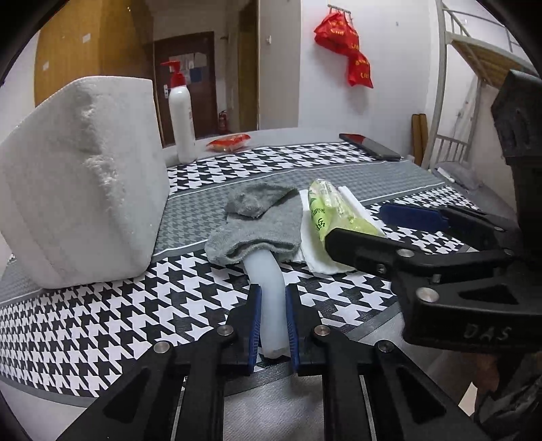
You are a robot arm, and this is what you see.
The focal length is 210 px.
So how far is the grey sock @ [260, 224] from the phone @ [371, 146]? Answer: 375 mm
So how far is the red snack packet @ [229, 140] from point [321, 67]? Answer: 1214 mm
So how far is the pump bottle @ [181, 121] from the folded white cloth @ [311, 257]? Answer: 307 mm
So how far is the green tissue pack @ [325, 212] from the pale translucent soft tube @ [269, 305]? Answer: 86 mm
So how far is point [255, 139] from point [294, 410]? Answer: 482 mm
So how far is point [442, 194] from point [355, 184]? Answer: 190 mm
